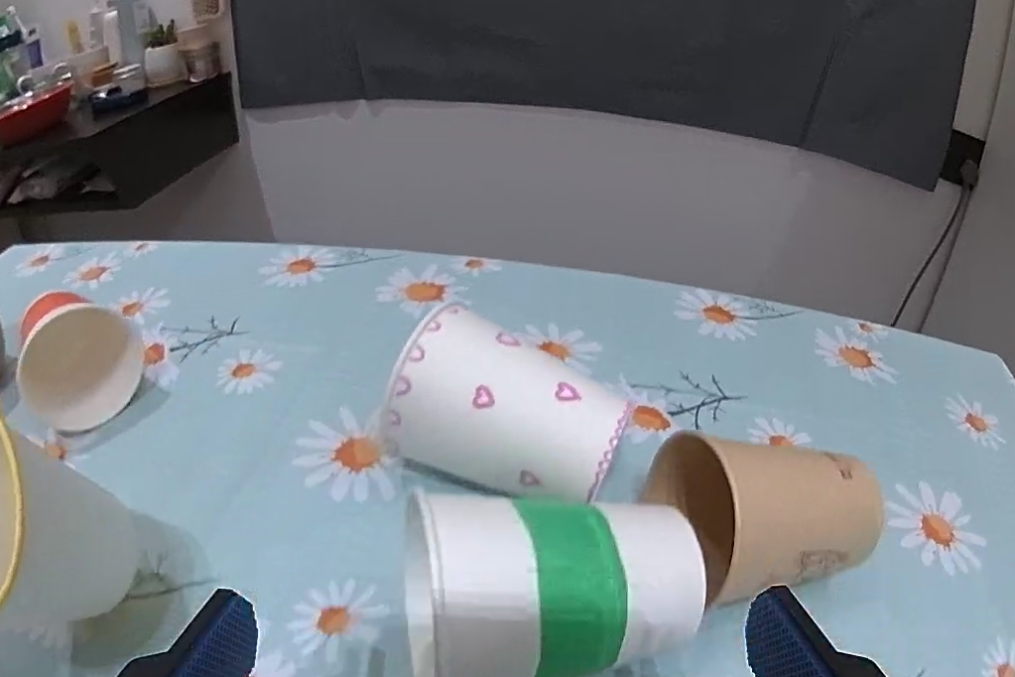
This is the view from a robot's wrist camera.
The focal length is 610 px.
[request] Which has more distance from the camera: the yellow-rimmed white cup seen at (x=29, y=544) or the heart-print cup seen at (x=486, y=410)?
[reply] heart-print cup
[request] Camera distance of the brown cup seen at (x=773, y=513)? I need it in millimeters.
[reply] 190
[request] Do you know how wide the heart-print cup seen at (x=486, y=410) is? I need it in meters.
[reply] 0.061
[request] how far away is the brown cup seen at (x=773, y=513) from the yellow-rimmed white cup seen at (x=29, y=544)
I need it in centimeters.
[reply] 22.5
